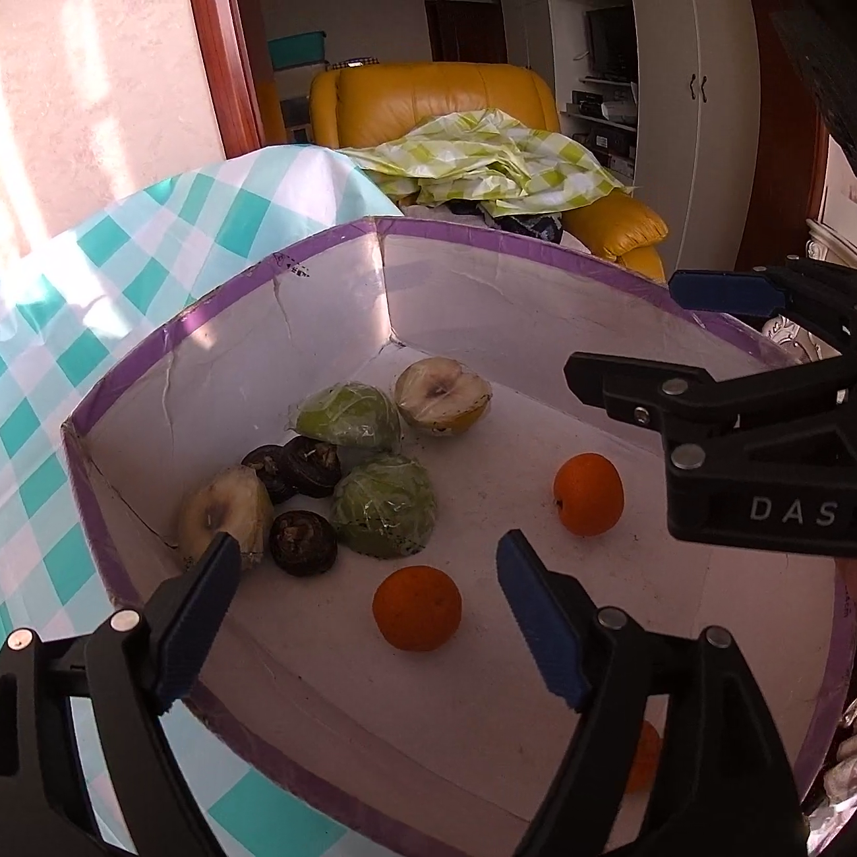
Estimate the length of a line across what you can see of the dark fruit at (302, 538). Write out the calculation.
True size ≈ 3.5 cm
Endpoints: (302, 510), (302, 576)
Size in pixels = 576 - 510 = 66 px
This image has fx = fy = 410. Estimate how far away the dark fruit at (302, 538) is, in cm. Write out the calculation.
Depth = focal length · true size / size in pixels = 410 · 3.5 / 66 = 21.7 cm
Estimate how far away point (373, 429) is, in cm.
21.6
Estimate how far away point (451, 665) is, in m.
0.17
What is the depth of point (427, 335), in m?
0.31
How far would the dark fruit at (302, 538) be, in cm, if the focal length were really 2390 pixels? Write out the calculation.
Depth = focal length · true size / size in pixels = 2390 · 3.5 / 66 = 126.7 cm
